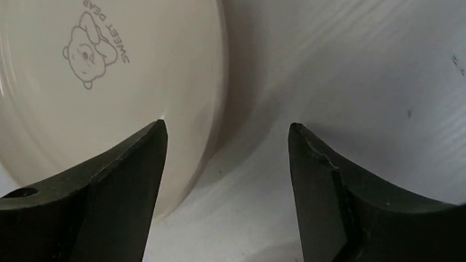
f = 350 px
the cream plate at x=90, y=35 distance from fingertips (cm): 10
